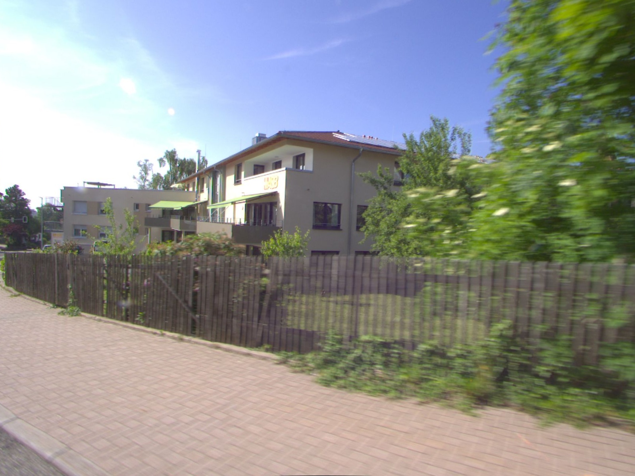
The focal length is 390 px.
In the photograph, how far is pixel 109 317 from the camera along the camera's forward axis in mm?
7569

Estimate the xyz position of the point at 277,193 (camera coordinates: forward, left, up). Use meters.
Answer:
(23.80, 2.42, 2.61)

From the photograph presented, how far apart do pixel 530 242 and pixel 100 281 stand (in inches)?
299

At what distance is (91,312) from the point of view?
318 inches

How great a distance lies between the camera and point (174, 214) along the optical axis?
4290cm

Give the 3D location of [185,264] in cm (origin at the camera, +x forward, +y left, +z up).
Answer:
(626, 212, -41)

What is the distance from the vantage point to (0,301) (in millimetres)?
10406

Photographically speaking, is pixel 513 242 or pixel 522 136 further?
pixel 522 136

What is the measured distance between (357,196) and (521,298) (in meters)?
22.2

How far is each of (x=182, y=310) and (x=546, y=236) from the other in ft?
17.0

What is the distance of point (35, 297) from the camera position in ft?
35.2

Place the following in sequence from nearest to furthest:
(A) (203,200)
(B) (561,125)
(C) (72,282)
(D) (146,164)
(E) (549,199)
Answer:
(B) (561,125), (E) (549,199), (C) (72,282), (A) (203,200), (D) (146,164)

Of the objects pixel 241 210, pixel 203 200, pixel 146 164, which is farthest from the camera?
pixel 146 164

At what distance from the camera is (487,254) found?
13.0 ft

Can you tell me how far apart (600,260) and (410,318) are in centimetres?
1073

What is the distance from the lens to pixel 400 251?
15676 mm

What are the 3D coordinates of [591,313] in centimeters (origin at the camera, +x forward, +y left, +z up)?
(294, -208, -55)

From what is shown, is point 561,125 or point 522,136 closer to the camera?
point 561,125

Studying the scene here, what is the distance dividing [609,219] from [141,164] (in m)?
76.3

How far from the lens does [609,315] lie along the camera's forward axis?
2.92 m

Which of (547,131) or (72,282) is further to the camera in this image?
(72,282)

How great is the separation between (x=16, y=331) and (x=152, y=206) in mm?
41375

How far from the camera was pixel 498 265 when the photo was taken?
375 centimetres
